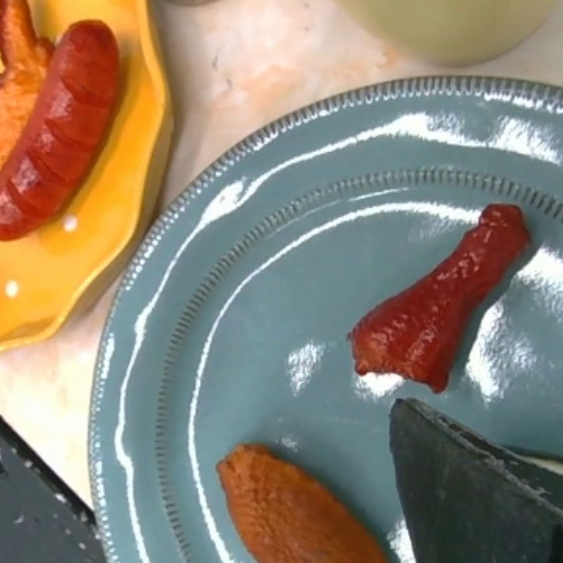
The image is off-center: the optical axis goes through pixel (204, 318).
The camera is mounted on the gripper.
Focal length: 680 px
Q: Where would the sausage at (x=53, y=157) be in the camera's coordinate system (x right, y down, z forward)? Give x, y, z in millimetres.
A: (-58, -63, 262)
